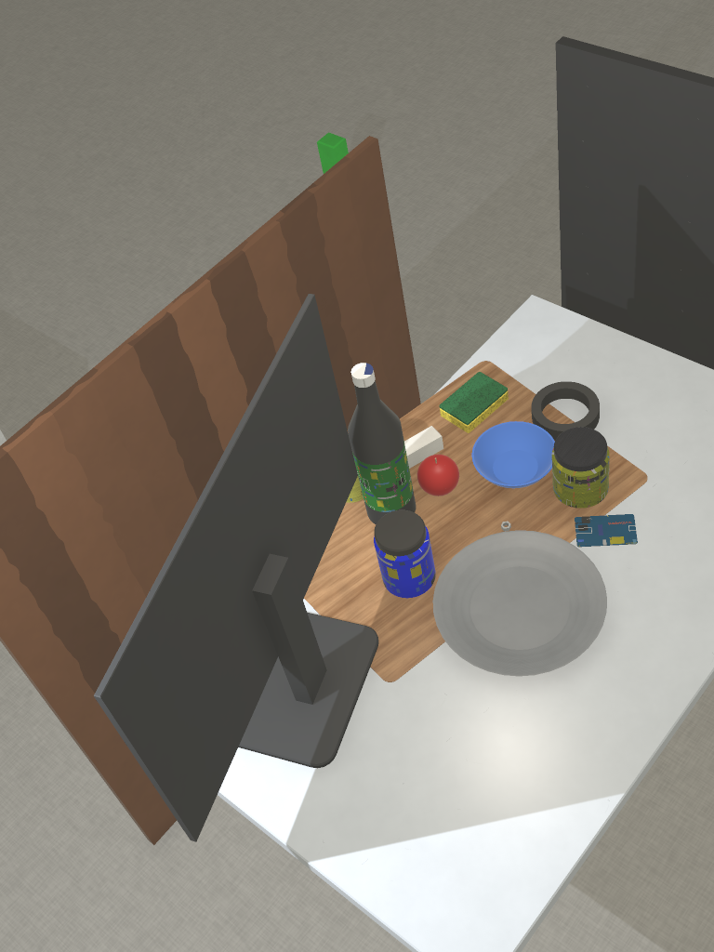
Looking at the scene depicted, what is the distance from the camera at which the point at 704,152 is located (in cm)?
171.2

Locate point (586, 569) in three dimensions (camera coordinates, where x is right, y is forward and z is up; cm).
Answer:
(32.2, 163.1, -13.1)

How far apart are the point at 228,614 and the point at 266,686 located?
1.006ft

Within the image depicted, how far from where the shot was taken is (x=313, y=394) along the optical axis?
4.767 feet

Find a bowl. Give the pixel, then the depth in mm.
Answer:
(513, 454), 1801 mm

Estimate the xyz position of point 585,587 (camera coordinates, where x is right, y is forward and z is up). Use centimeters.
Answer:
(31.9, 161.8, -15.5)

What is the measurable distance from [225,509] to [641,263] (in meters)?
1.007

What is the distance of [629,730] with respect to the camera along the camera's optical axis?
1.489 metres

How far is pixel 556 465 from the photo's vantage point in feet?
5.498

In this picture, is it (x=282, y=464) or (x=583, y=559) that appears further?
(x=583, y=559)

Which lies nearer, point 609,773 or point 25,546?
point 609,773

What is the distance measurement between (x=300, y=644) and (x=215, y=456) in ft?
2.171

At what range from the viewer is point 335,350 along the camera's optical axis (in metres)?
2.217

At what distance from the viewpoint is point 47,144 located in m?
4.312

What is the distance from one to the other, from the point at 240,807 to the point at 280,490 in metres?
0.428

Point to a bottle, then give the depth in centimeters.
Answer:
[378,450], 161.4 centimeters

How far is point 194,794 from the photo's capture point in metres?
1.322

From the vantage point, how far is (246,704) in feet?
4.664

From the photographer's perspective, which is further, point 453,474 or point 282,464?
point 453,474
